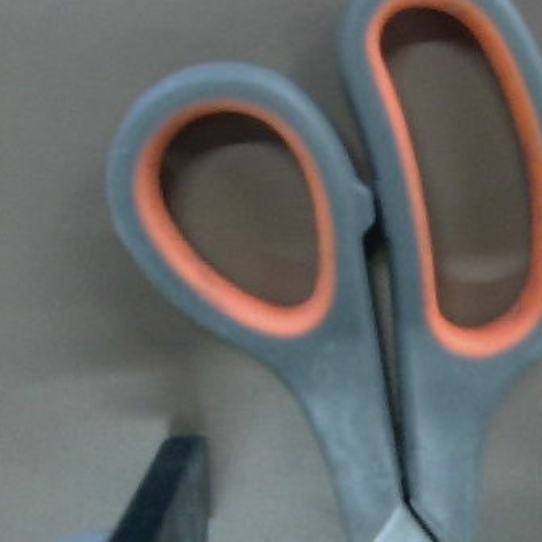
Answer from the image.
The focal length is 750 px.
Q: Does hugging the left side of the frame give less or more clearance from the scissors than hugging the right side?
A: more
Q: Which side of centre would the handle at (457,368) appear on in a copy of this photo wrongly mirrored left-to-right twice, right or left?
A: right
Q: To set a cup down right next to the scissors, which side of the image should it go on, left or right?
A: right
